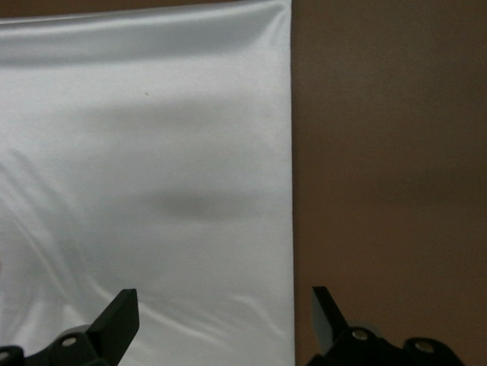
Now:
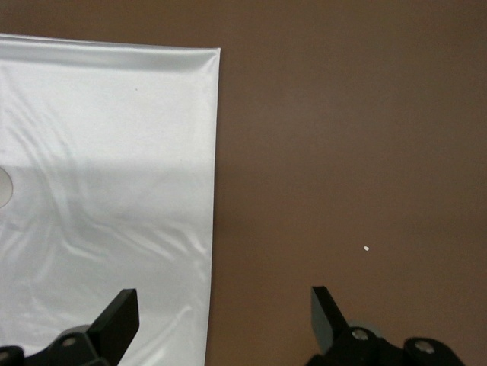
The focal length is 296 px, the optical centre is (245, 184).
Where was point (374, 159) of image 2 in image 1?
out of view
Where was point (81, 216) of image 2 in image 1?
[97, 292]
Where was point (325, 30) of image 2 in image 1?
out of view
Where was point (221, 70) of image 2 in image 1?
[294, 38]
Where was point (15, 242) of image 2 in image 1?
[17, 326]
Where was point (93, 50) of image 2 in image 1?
[64, 32]
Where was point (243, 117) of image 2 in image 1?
[338, 123]
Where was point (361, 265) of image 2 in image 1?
out of view
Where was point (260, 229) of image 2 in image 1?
[370, 297]
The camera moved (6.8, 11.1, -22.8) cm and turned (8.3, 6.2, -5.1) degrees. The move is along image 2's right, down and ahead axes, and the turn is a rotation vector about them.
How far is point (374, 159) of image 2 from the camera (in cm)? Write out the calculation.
In image 1: out of view, so can't triangulate
Depth ~ 54.7 cm
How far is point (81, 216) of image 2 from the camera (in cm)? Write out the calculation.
In image 1: (97, 292)
Lens distortion: small
Without the rotation = (97, 292) rotated by (-8.3, -6.2, 5.1) degrees = (30, 336)
Disparity in y = 336 - 216 = 120 px
Pixels from centre = 336 - 184 = 152 px
Depth = (focal length * move down - pixels from centre * move ahead) / disparity = (296 * 11.1 - 152 * (-22.8)) / 120 = (3285.6 - (-3465.6)) / 120 = 6751.2 / 120 = 56.3 cm
